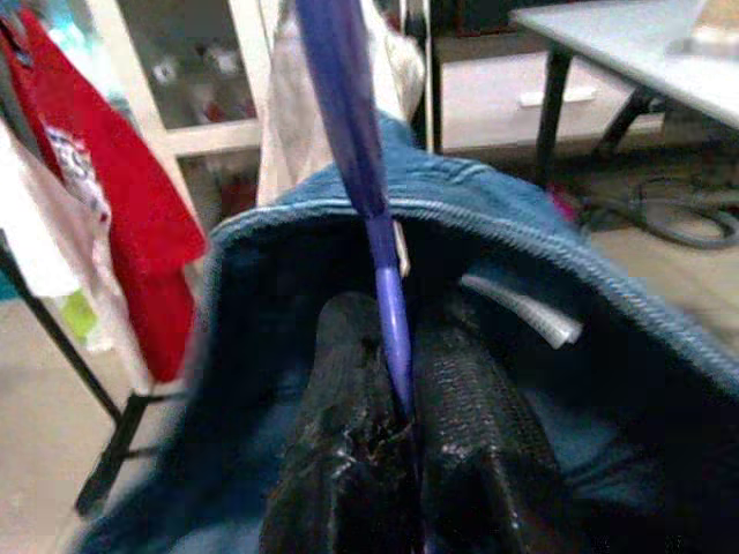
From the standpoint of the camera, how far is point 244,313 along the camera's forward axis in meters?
0.101

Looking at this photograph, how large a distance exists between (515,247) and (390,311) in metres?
0.025

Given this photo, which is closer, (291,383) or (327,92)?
(327,92)

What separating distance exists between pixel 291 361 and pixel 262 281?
2.8 cm

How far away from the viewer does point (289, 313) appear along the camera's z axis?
0.108 m

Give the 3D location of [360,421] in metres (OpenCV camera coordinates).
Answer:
(-0.001, 0.020, 0.061)

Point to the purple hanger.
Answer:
(359, 174)

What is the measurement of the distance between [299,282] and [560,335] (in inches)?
2.13

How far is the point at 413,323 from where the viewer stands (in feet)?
0.262

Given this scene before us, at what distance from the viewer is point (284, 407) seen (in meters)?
0.122

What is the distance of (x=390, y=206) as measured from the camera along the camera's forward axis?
0.083 m

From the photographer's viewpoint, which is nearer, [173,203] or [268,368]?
[268,368]

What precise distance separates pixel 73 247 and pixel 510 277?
0.695m

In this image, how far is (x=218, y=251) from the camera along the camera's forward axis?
0.089m

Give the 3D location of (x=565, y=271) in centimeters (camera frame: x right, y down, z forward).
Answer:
(3.4, 0.0, 8.2)

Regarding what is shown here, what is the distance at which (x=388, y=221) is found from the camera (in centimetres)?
7.6

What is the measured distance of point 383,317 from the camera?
7.7 centimetres

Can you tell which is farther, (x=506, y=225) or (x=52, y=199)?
(x=52, y=199)
